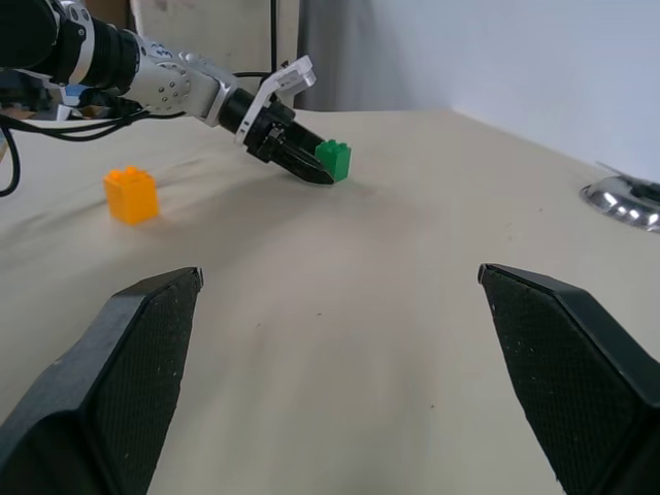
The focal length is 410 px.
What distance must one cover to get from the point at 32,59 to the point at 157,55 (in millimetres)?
106

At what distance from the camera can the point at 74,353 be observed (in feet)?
0.202

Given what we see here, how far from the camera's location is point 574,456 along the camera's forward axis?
0.067m

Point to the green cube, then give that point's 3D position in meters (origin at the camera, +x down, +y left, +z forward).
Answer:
(334,160), at (-0.098, -0.012, 0.462)

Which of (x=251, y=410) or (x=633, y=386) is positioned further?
(x=251, y=410)

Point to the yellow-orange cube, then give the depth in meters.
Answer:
(130,194), 0.347 meters

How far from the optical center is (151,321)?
2.89 inches

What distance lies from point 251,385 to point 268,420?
25mm

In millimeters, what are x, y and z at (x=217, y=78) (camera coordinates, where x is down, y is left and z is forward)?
(-172, 109, 413)

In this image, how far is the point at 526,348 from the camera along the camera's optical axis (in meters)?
0.082

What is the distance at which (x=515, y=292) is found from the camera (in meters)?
0.088

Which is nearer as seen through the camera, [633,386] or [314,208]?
[633,386]

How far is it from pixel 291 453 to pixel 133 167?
0.889ft

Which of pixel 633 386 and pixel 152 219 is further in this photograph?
pixel 152 219

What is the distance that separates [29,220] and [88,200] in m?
0.054

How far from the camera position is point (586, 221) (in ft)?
1.498

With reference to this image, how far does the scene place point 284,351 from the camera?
0.252 m

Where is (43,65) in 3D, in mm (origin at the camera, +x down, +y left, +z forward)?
(-138, 214, 306)

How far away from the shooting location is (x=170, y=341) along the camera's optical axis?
0.082 m
